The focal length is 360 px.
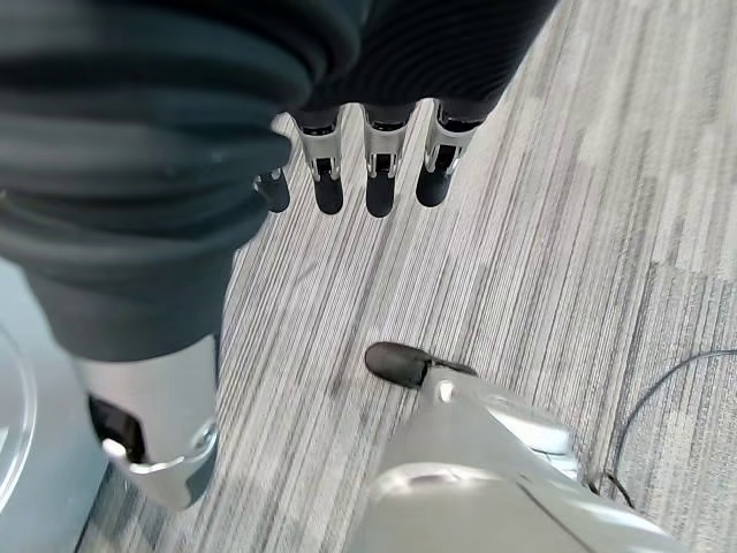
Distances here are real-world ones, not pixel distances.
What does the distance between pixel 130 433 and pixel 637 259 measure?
0.696 meters

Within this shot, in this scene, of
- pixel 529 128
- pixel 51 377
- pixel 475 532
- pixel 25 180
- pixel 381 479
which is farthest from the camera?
pixel 529 128

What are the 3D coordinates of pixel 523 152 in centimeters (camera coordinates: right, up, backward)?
(29.0, 23.6, -61.2)

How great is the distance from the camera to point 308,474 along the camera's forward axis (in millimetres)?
566

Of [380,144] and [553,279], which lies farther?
[553,279]

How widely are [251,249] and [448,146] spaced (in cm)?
53.5

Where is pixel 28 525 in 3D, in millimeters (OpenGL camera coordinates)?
(-411, -297, -456)

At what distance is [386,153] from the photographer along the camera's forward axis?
0.502 feet

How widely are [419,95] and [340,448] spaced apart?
0.562 m

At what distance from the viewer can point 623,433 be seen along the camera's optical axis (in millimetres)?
520

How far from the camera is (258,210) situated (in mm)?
61

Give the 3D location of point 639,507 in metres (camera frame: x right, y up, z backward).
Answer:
(0.403, -0.299, -0.502)

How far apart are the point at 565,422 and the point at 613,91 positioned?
54.8 cm

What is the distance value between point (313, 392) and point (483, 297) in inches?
12.25

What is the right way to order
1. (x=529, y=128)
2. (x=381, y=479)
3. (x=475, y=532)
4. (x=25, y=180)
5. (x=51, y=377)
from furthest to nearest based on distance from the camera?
(x=529, y=128) → (x=51, y=377) → (x=381, y=479) → (x=475, y=532) → (x=25, y=180)

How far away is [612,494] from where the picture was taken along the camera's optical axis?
0.512 metres

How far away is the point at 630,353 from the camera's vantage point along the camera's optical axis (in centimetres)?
53.9

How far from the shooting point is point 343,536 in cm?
54.6

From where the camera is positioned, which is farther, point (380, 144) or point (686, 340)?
point (686, 340)

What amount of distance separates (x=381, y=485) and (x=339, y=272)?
0.458m

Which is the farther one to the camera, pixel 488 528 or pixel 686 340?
pixel 686 340

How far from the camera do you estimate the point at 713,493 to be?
1.606ft

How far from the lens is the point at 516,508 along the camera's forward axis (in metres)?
0.124
